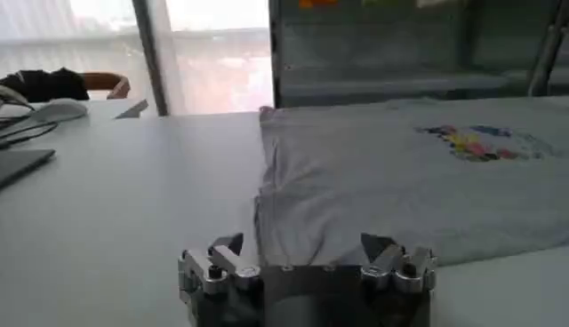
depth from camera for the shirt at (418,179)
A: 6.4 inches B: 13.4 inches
B: 13.4 inches
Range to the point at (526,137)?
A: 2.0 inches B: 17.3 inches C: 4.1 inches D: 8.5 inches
B: 17.3 inches
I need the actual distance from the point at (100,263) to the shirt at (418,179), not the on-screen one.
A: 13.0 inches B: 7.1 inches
A: 13.0 inches
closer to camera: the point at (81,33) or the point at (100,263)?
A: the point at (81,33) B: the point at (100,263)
B: the point at (100,263)
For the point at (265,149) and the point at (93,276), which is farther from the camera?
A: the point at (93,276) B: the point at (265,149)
B: the point at (265,149)
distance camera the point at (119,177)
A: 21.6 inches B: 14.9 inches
B: 14.9 inches
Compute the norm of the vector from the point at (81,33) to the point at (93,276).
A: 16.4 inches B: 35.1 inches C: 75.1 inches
C: 75.1 inches
